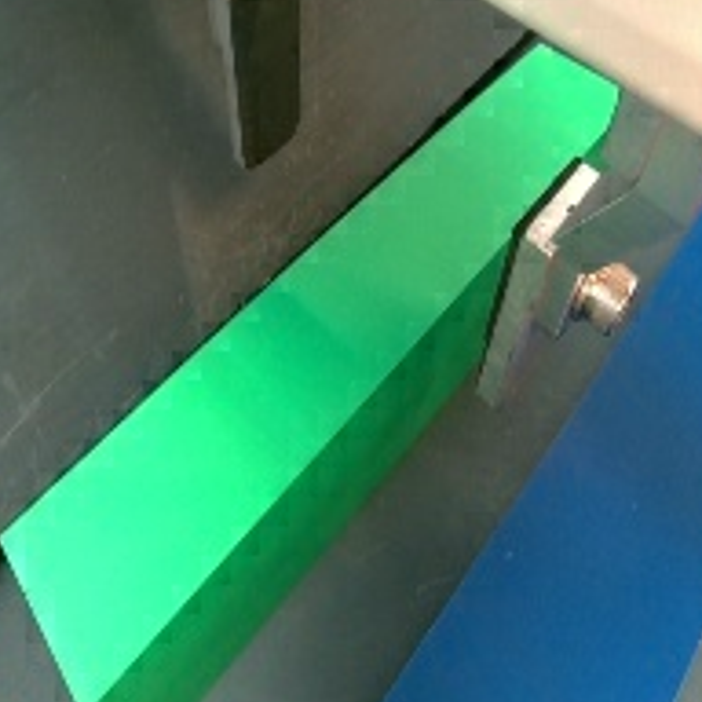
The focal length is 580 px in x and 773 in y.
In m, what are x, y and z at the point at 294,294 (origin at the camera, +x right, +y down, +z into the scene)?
(-0.015, -0.011, 0.147)

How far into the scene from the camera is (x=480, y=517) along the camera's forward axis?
157 mm

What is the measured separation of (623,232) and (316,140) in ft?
0.395

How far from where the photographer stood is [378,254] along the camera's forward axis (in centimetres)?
15.4

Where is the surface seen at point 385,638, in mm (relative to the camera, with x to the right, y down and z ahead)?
(9, 53, 141)

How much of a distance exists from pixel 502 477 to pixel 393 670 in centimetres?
5.2

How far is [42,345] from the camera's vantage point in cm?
15.0

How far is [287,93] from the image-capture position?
0.145 metres

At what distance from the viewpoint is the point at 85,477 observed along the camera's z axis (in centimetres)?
12.2

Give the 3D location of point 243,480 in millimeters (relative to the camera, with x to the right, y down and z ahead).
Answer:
(-23, 21, 122)

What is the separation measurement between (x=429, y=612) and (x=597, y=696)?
0.164 ft

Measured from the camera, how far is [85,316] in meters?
0.156

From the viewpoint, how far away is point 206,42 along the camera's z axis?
176 mm

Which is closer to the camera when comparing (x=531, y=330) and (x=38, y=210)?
(x=531, y=330)

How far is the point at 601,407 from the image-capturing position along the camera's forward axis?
0.423 feet

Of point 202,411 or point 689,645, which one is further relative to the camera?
point 202,411

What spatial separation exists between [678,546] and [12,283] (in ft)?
0.530

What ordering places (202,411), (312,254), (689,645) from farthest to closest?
(312,254), (202,411), (689,645)

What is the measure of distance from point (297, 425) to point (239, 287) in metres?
0.064

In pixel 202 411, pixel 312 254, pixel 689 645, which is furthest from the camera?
pixel 312 254

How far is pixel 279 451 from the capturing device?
0.411 ft

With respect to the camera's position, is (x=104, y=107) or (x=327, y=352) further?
(x=104, y=107)
